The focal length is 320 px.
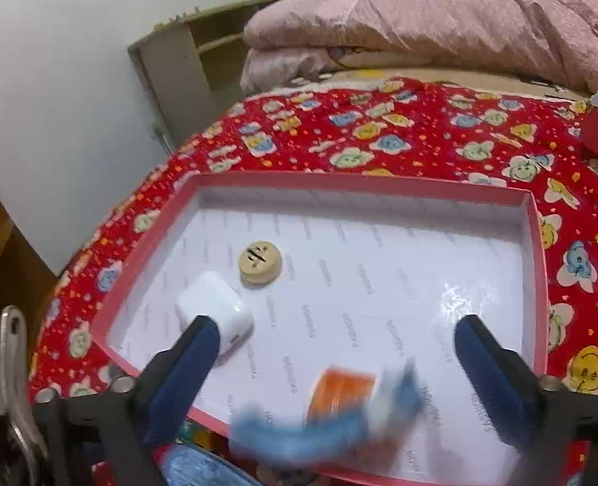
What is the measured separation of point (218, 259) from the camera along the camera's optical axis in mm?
245

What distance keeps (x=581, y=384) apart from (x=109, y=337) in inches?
12.58

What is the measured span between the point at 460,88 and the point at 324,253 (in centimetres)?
35.4

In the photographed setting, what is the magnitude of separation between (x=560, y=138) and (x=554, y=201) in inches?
6.10

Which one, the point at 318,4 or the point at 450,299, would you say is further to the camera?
the point at 318,4

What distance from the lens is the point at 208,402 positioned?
175mm

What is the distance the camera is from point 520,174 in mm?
215

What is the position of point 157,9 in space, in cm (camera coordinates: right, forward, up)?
(-76.5, 115.1, 115.0)

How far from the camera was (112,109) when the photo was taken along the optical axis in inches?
46.05

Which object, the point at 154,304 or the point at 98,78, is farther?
the point at 98,78

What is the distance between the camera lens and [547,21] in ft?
1.129

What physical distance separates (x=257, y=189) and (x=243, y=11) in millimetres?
1603

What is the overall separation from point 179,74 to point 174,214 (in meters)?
1.236

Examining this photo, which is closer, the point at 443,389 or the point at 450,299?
the point at 443,389

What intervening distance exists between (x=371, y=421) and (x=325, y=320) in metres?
0.080

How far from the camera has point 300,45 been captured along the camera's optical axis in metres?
0.651

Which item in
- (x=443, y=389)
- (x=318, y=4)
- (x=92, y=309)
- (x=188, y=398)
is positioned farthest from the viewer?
(x=318, y=4)

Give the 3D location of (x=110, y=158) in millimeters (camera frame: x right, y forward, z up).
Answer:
(-879, 1231, 372)

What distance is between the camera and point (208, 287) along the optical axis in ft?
0.667

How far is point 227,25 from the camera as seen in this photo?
51.62 inches

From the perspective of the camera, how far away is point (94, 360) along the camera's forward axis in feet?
0.732

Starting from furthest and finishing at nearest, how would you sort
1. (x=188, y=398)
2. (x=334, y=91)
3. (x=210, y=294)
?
(x=334, y=91), (x=210, y=294), (x=188, y=398)

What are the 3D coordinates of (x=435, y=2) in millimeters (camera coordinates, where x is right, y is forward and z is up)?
(277, 482, 519)
